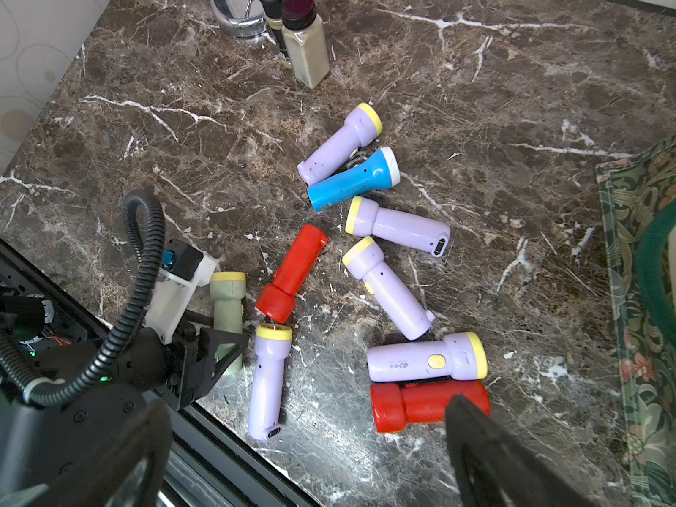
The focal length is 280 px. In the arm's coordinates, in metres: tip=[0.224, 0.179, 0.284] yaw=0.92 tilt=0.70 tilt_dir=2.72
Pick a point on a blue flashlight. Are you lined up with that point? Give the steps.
Blue flashlight: pixel (355, 180)
Spot straight below the gripper: (349, 344)
Offset right in the image ≈ 0.015 m
Offset up in the image ≈ 0.189 m
Image right, in the arm's axes = (cos(yaw), sin(yaw)) = (cos(0.92), sin(0.92)) = (0.606, 0.796)
Image up, in the arm's axes = (-sin(yaw), cos(yaw)) = (-0.796, 0.606)
Move = offset right × image right + offset up × image up = 0.015 × (0.606, 0.796) + 0.189 × (-0.796, 0.606) = (-0.141, 0.126) m
Target = tip + move = (0.224, 0.179) + (-0.141, 0.126) = (0.083, 0.305) m
Distance to move = √((-0.141)² + 0.126²) = 0.189 m
Lined up (within 0.02 m)? 0.189 ≥ 0.02, so no
